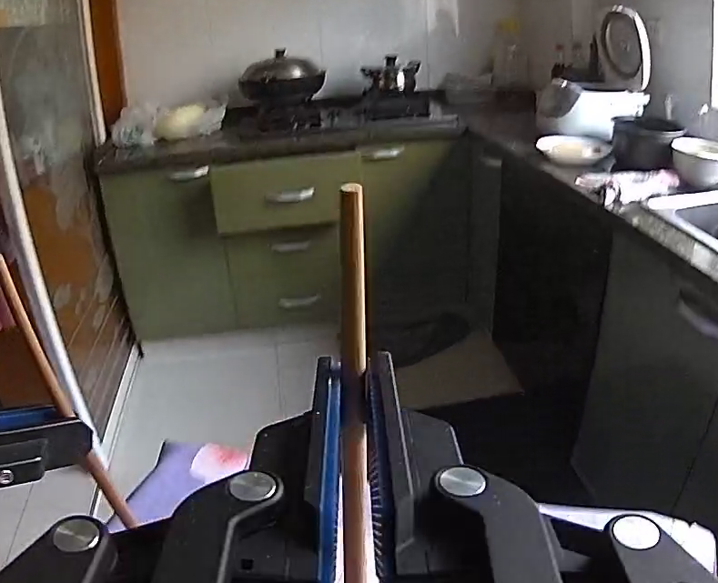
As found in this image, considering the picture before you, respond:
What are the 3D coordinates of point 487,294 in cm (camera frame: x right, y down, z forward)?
(44.3, 1.3, 191.0)

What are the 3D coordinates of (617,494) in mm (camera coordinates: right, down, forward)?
(604, 486, 1159)

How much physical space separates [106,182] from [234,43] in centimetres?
80.1

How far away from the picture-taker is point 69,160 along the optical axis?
1.531 metres

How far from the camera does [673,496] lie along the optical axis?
920mm

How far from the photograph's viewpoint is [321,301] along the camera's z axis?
6.740 feet

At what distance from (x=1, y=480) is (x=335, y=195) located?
1661 millimetres

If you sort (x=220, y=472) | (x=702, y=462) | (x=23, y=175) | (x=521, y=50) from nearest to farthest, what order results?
(x=220, y=472), (x=702, y=462), (x=23, y=175), (x=521, y=50)

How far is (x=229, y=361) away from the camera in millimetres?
2051

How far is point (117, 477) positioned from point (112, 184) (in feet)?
3.119

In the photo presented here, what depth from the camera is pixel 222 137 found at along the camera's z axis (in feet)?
6.012

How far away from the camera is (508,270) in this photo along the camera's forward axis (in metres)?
1.696

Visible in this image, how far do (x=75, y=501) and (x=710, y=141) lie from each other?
6.730 feet

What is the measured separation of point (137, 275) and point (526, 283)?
1310 mm

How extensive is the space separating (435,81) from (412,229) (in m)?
0.768

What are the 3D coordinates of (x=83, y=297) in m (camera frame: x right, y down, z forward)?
(-0.842, 0.032, 1.575)

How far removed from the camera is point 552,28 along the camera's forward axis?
193.0 centimetres

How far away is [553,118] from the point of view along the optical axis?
1483mm

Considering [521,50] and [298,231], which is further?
[521,50]

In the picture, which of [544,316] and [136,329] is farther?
[136,329]

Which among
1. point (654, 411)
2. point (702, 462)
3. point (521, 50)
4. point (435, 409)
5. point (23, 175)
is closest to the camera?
point (702, 462)

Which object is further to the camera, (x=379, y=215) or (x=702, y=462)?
(x=379, y=215)

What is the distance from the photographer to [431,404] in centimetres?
178.6
